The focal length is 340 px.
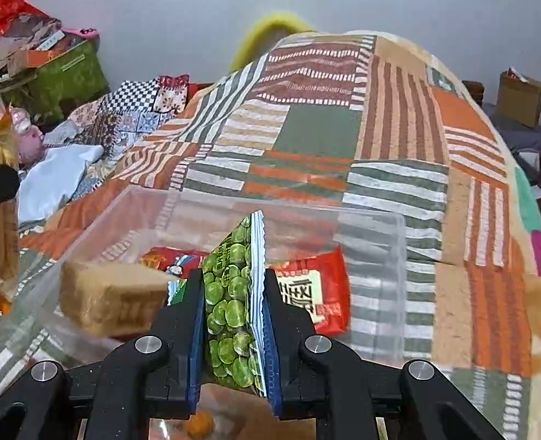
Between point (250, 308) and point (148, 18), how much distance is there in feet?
5.690

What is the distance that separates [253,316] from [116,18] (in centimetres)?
183.8

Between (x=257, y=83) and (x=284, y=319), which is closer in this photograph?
(x=284, y=319)

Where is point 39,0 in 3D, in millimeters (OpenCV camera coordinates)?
(-1301, -1274, 1305)

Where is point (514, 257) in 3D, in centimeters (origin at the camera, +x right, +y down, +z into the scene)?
(29.3, 4.9, 32.5)

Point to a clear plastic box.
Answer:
[374, 272]

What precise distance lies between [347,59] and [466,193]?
318mm

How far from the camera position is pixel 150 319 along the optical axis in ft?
0.691

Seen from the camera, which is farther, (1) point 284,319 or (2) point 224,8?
(2) point 224,8

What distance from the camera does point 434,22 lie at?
3.817ft

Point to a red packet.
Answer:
(320,288)

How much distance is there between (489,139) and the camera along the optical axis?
1.373 feet

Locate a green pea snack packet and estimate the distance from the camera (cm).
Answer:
[234,301], 9.9 cm

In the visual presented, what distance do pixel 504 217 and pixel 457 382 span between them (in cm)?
24.4

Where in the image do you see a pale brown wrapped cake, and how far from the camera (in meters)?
[111,296], 0.183 meters

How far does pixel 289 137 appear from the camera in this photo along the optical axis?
1.499ft

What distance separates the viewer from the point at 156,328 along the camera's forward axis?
83 mm

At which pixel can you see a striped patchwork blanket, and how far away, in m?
[320, 142], 0.442 m

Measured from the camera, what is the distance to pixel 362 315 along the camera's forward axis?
266mm

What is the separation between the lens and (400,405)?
66 millimetres

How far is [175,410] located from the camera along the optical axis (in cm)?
6.3

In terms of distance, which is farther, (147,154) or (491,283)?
(147,154)
